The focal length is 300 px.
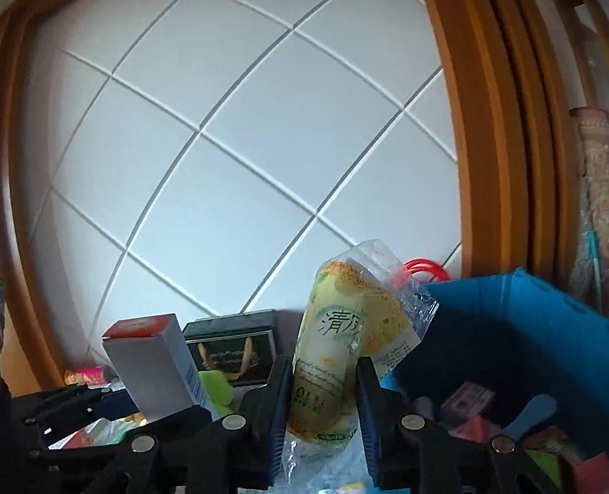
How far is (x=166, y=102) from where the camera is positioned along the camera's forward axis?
77.5cm

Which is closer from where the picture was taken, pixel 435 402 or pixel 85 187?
pixel 435 402

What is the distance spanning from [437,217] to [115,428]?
1.151 meters

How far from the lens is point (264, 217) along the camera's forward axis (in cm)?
85.5

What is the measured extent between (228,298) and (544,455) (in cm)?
86.8

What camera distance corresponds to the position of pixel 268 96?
79.5 cm

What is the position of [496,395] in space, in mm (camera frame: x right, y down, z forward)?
(446, 330, 532)

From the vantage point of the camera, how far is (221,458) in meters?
0.057

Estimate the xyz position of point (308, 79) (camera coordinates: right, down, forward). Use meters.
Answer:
(0.006, -0.496, 0.792)

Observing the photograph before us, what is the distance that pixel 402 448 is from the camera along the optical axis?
0.064 meters

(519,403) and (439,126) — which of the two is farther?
(439,126)

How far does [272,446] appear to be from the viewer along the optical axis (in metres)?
0.067

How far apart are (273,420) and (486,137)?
0.929 m

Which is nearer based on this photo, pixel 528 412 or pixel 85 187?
pixel 528 412

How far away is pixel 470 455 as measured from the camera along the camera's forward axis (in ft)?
0.183

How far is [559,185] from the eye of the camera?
29.29 inches

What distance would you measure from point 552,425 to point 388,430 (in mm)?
601
